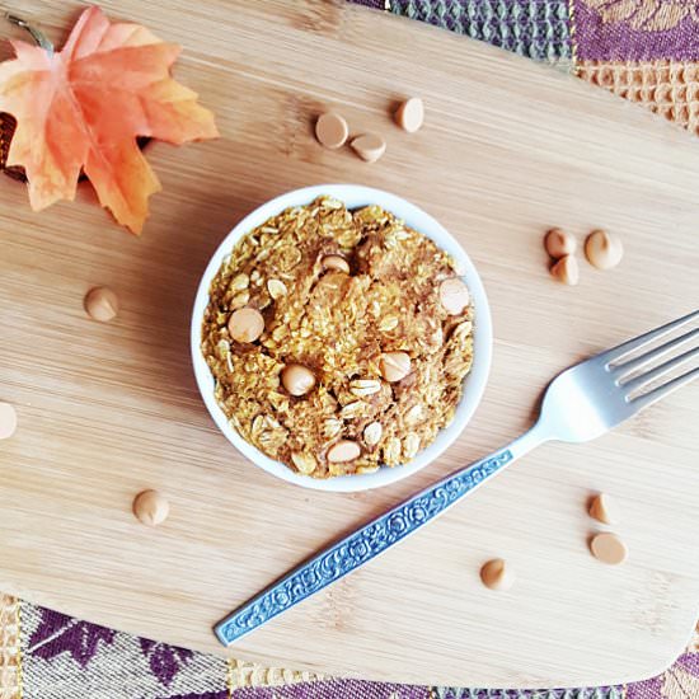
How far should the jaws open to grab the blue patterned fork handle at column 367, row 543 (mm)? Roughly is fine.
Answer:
10 millimeters
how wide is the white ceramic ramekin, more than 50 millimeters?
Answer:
yes
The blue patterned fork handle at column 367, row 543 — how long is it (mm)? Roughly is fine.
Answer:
123 millimeters
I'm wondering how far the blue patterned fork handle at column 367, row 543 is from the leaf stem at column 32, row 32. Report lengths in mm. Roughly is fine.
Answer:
193 millimeters
